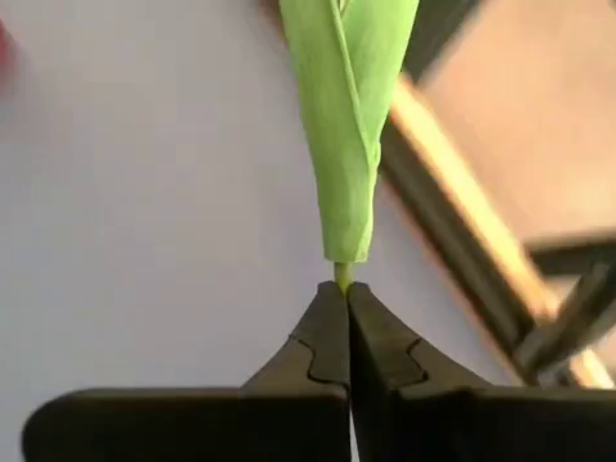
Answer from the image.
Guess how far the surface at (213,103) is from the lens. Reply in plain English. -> Looks like 23.2 cm.
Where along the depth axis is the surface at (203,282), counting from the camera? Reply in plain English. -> Its depth is about 21.8 cm.
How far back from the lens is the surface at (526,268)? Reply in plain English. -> That's 22.7 cm.
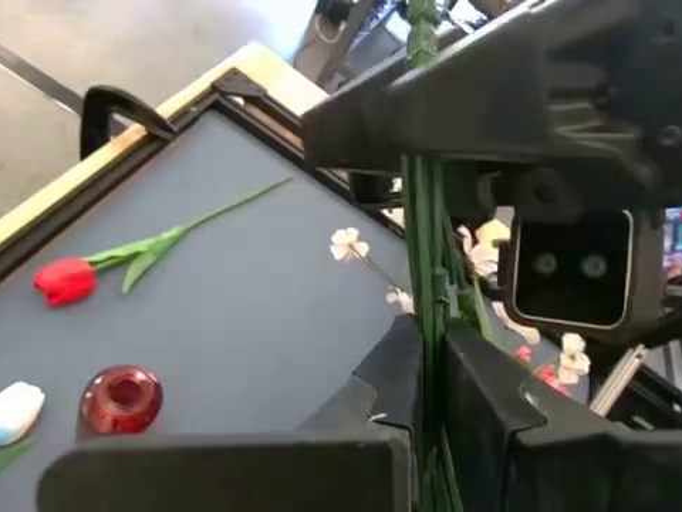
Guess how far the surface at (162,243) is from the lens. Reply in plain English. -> Looks like 51.9 cm.
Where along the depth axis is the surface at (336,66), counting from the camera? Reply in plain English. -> Its depth is about 206.0 cm.
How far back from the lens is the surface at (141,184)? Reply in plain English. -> That's 55.5 cm.
